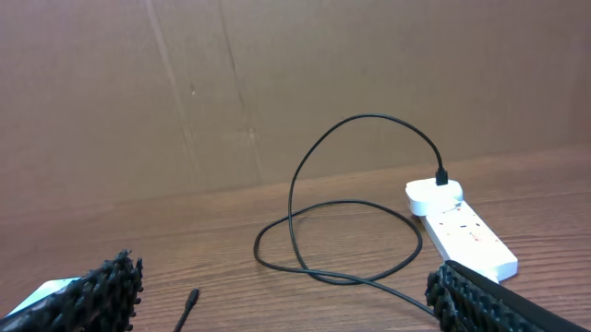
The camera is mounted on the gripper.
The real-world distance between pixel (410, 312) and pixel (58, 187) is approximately 0.85 meters.
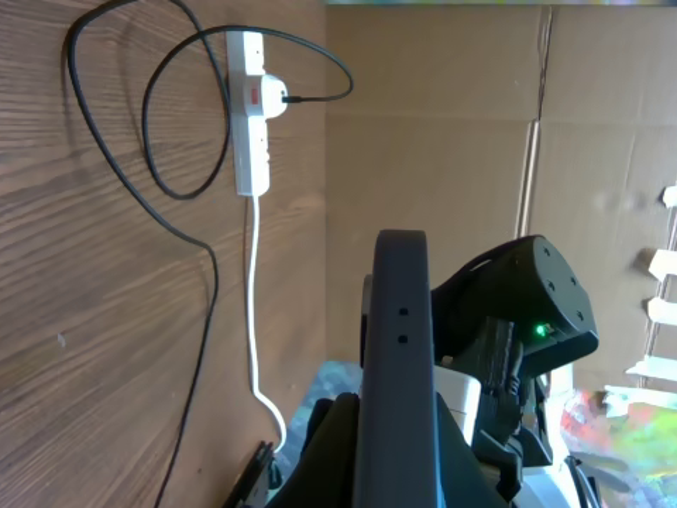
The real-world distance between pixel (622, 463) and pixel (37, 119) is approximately 1.30 meters.
